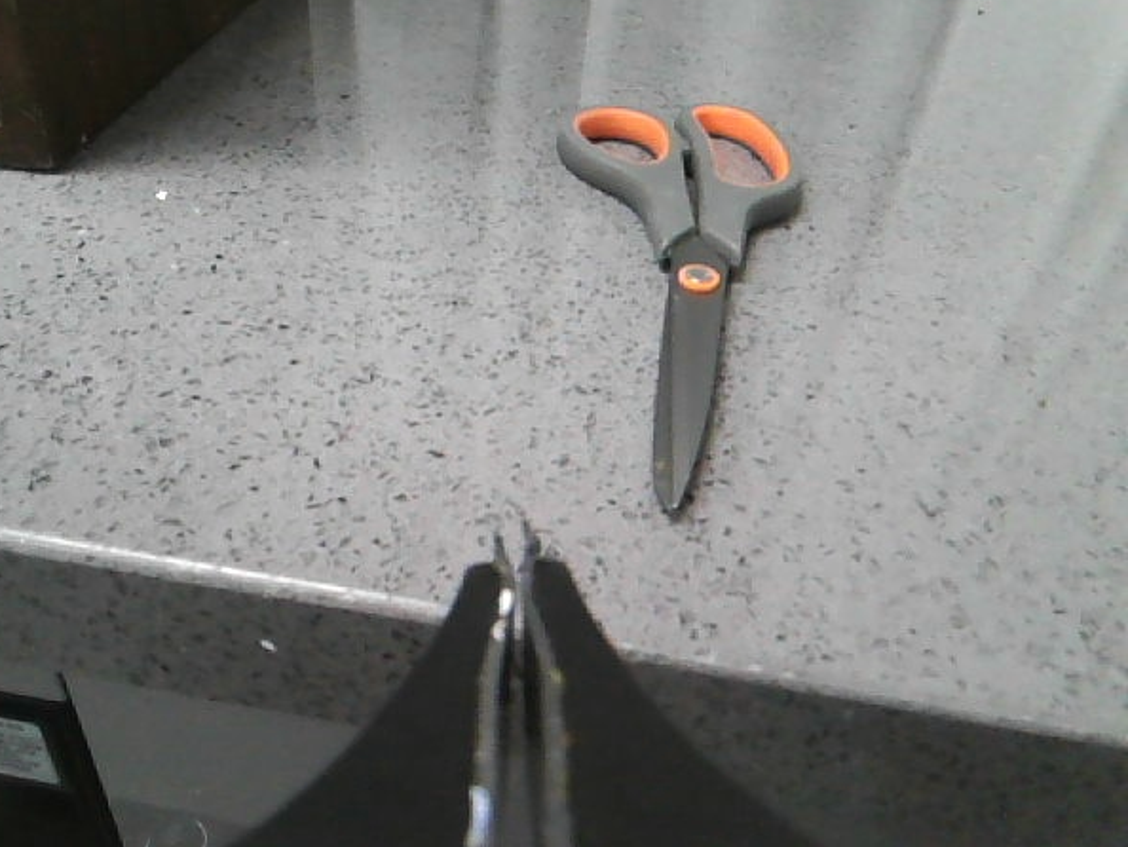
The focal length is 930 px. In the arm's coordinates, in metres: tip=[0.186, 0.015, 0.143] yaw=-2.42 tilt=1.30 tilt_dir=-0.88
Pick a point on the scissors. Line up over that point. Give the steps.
Scissors: at (758, 194)
Going straight down, the gripper lands at: (516, 800)
Gap right in the picture ≈ 0.077 m
Gap up in the picture ≈ 0.186 m
Picture right, in the arm's axes = (cos(yaw), sin(yaw)) = (cos(-2.42), sin(-2.42)) = (-0.751, -0.661)
Picture up, in the arm's axes = (-sin(yaw), cos(yaw)) = (0.661, -0.751)
Move = gap right · picture right + gap up · picture up = 0.077 · (-0.751, -0.661) + 0.186 · (0.661, -0.751) = (0.065, -0.191) m
Goal = tip + move = (0.186, 0.015) + (0.065, -0.191) = (0.251, -0.176) m
Length of the move = √(0.065² + (-0.191)²) = 0.202 m
Lined up already (within 0.02 m)? 0.202 ≥ 0.02, so no
